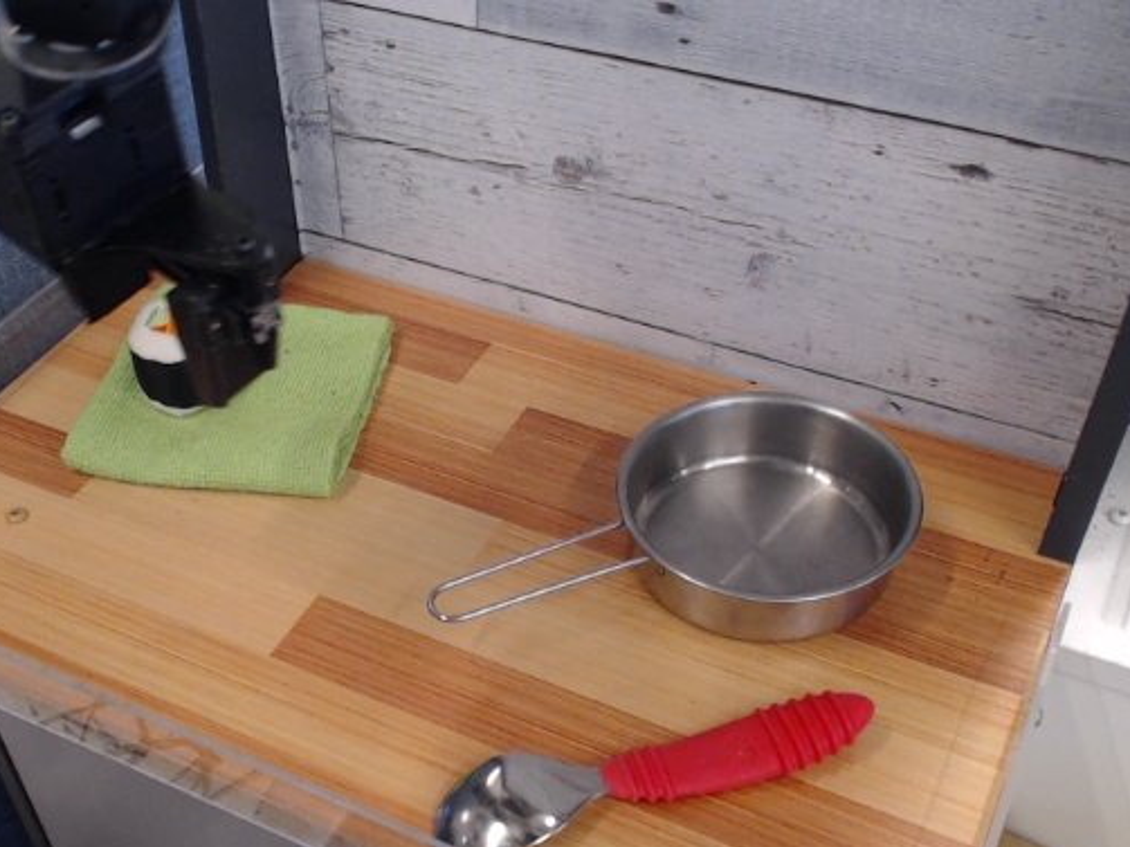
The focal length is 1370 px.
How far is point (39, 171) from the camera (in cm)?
32.2
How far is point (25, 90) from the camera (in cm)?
31.5
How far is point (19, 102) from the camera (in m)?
0.313
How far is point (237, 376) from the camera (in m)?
0.398
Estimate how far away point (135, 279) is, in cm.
42.7
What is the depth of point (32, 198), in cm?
32.6
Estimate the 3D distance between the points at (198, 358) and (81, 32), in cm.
9.1
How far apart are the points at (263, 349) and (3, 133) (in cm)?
10.5
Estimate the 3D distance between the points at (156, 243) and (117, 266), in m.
0.077
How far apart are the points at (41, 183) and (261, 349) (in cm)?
9.0
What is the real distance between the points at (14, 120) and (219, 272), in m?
0.064
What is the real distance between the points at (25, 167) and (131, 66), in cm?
3.4
